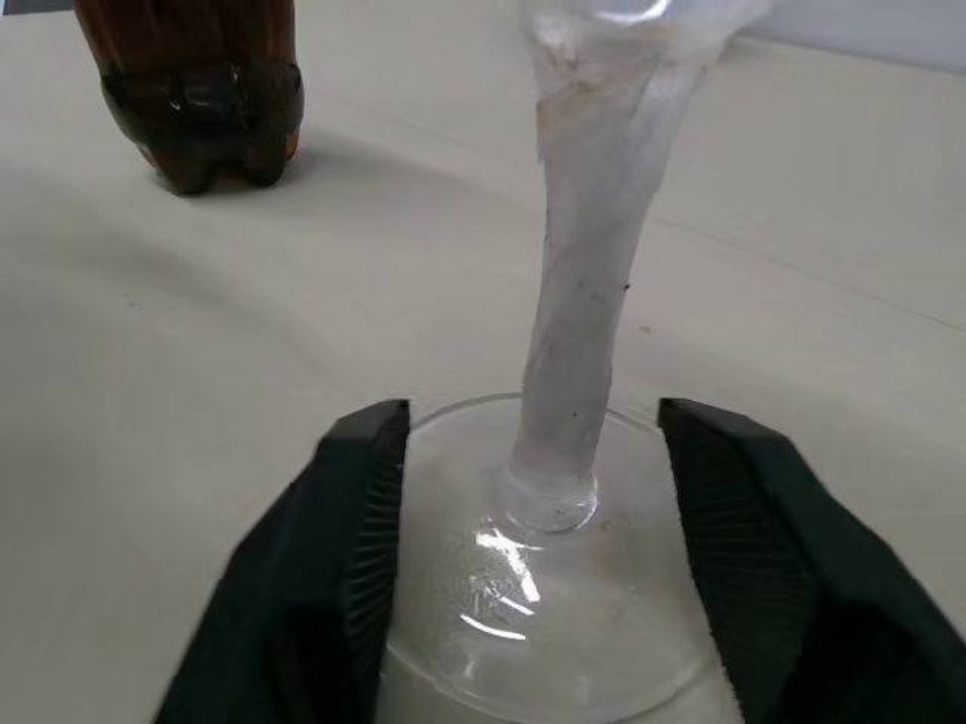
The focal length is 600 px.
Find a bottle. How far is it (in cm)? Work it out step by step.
Position in the image: (199, 74)
Edges: (106, 97), (302, 97)
Size in pixels = 302 - 106 = 196 px
True size ≈ 6.7 cm
Depth = focal length · true size / size in pixels = 600 · 6.7 / 196 = 20.5 cm
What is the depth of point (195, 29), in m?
0.198
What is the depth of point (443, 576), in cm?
9.8
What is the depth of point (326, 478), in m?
0.070
